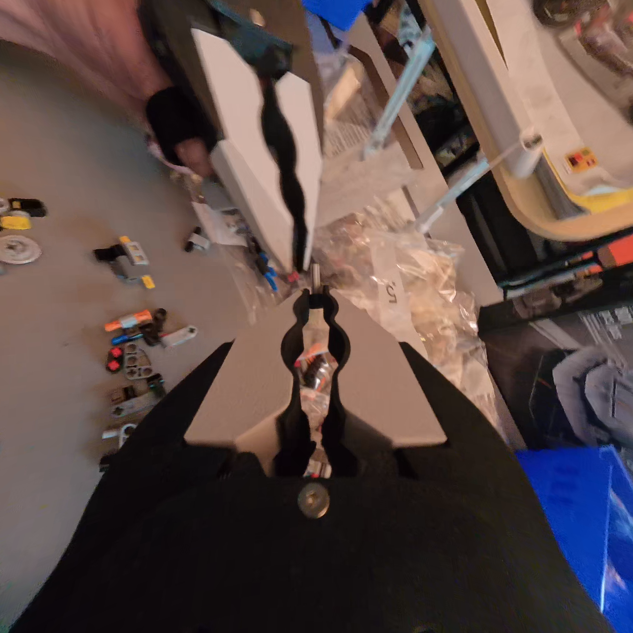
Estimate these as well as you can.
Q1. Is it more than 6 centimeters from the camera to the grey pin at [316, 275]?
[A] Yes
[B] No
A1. [A]

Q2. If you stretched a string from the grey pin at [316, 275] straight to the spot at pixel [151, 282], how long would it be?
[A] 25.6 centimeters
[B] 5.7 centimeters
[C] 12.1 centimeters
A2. [C]

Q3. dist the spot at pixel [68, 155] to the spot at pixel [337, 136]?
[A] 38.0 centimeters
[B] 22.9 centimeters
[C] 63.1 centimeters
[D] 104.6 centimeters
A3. [B]

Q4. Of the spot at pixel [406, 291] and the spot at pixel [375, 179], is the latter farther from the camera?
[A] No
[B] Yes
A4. [A]

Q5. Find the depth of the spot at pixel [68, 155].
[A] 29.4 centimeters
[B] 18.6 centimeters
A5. [B]

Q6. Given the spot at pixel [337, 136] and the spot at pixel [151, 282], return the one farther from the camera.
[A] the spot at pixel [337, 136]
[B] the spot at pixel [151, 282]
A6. [A]

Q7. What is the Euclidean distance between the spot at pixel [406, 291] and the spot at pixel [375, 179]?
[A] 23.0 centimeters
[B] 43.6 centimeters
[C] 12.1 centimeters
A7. [C]

